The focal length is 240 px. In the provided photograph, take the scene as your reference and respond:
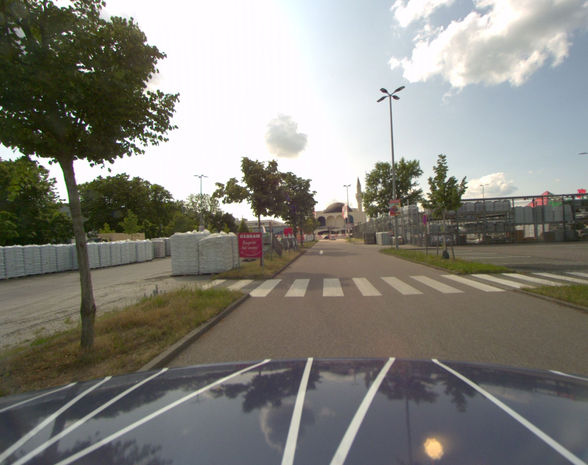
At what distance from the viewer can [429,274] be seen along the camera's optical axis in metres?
8.89

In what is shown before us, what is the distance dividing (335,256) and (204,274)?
10948 millimetres

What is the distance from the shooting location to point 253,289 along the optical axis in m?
7.85

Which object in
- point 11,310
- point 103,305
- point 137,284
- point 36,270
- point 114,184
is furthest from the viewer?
point 114,184

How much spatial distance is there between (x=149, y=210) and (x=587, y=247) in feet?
282

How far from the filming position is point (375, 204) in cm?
6501

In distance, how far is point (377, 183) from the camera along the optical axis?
2811 inches

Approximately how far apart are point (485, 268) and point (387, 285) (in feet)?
14.6

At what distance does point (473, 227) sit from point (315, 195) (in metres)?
16.4

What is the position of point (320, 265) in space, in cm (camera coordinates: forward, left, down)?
(1322, -150, 183)

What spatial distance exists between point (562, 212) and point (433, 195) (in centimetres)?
2333

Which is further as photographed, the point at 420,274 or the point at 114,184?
the point at 114,184

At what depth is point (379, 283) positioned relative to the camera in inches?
310

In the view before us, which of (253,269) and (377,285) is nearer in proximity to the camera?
(377,285)

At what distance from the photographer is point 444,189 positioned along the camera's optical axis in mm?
10614

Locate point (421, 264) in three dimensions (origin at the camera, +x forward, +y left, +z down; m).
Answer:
(11.24, -6.23, 1.55)

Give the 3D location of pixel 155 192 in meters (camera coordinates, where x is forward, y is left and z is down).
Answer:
(79.45, 42.88, -12.39)

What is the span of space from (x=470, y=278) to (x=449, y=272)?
894 millimetres

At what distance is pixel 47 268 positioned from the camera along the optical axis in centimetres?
1599

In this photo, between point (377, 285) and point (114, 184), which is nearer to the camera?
point (377, 285)

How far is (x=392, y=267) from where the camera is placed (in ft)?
36.9

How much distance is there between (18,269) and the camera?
575 inches

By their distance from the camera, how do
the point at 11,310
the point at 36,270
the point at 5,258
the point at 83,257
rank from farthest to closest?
the point at 83,257 > the point at 36,270 > the point at 5,258 > the point at 11,310
